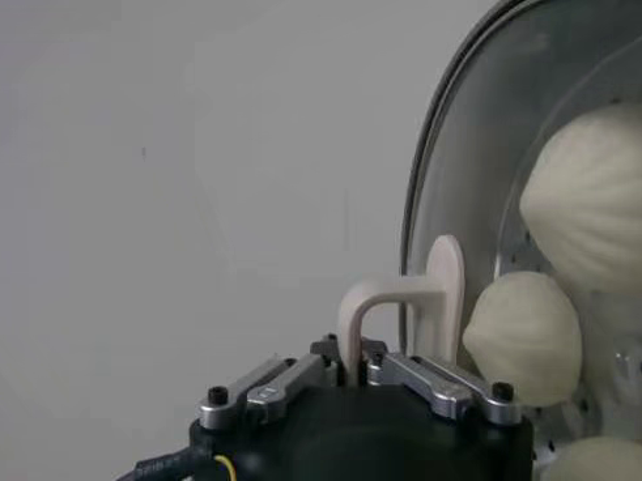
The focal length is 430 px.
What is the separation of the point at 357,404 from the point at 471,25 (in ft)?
1.474

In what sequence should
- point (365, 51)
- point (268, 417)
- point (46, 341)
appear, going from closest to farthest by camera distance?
point (268, 417), point (365, 51), point (46, 341)

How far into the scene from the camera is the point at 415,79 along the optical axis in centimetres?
46.9

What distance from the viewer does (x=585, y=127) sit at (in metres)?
0.176

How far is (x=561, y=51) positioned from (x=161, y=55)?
0.391 meters

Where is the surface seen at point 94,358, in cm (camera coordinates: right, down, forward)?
(-26.6, 13.9, 50.2)

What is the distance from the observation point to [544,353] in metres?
0.225

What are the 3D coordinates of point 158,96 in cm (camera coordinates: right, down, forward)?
(-17.4, -15.5, 46.2)

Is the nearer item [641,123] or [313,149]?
[641,123]

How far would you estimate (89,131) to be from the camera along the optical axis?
47.2cm

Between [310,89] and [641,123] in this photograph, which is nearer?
[641,123]

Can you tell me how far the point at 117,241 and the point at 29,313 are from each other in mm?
143

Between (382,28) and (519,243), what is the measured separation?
297 millimetres

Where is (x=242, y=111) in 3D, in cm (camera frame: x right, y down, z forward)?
(-8.4, -13.8, 46.4)

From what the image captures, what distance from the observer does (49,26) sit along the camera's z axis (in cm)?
46.1

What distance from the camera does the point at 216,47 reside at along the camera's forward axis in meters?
0.453

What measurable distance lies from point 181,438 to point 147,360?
4.10 inches

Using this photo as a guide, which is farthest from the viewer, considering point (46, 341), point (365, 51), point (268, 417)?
point (46, 341)

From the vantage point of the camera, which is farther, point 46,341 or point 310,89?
point 46,341

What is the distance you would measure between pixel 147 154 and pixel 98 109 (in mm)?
71

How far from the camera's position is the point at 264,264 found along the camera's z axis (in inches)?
19.17

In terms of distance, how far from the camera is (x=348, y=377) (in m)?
0.212

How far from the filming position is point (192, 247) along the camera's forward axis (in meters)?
0.482
